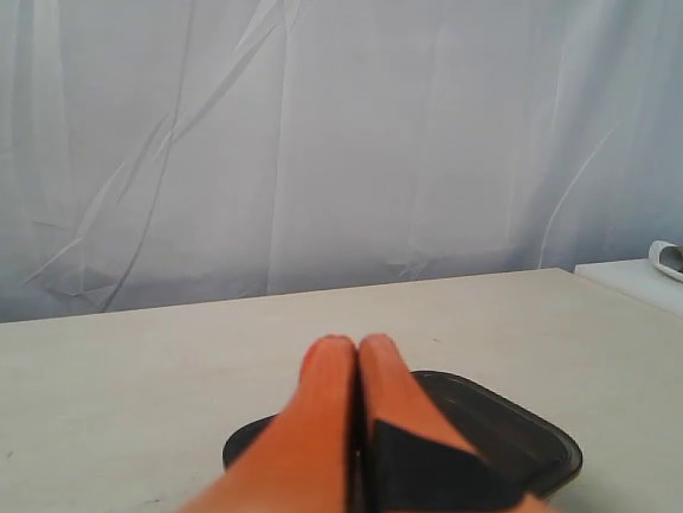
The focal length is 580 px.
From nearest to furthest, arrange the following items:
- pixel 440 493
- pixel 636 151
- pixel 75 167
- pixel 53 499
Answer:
pixel 440 493 < pixel 53 499 < pixel 75 167 < pixel 636 151

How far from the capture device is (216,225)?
0.801 metres

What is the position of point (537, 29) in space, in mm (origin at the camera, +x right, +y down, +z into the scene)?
(321, -371, 936)

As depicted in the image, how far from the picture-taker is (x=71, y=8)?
62.1 centimetres

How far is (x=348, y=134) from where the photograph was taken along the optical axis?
843mm

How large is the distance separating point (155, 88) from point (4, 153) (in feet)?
0.585

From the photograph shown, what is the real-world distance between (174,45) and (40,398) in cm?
41.0

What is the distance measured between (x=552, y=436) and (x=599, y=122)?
83.0 cm

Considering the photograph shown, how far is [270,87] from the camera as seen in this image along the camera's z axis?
760 millimetres

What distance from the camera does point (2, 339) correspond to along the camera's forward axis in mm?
615

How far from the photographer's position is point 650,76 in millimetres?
1100

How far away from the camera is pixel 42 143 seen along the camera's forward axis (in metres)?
0.661

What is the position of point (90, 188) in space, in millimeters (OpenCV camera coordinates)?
(-301, -81, 706)

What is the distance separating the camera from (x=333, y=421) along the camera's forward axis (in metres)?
0.085

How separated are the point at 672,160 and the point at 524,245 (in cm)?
41.5

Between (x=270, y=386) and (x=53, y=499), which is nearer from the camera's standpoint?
(x=53, y=499)

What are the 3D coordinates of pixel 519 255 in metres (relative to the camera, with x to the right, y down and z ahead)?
(0.342, -0.003, 1.120)

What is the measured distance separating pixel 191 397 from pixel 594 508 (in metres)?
0.359

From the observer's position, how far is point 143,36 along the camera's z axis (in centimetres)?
66.4

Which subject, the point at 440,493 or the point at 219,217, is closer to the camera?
the point at 440,493

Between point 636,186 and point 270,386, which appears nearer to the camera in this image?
point 270,386

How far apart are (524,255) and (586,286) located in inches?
4.84

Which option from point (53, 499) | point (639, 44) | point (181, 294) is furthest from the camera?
point (639, 44)
